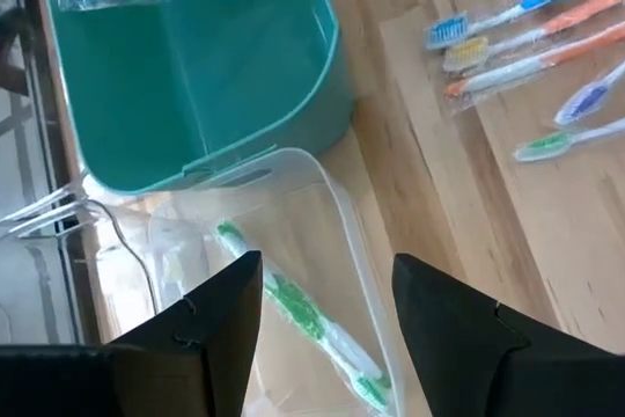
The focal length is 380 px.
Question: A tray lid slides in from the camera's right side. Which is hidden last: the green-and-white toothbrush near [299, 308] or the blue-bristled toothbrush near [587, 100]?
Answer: The green-and-white toothbrush.

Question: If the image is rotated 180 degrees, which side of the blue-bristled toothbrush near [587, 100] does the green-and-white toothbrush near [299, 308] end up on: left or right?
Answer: Right.

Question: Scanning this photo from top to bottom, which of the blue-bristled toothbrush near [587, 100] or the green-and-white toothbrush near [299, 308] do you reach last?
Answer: The green-and-white toothbrush.

